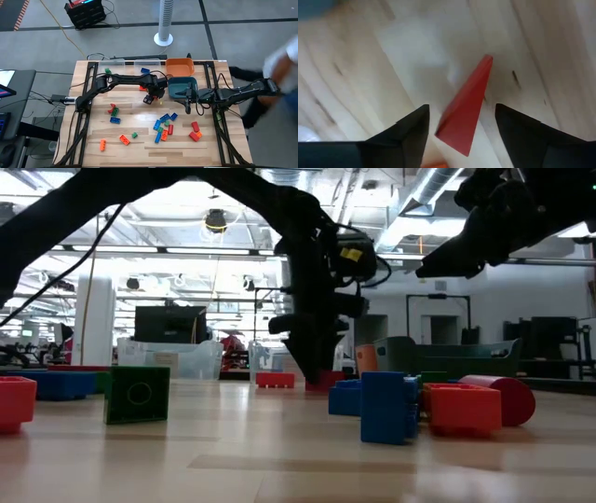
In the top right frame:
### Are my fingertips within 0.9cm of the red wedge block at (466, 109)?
no

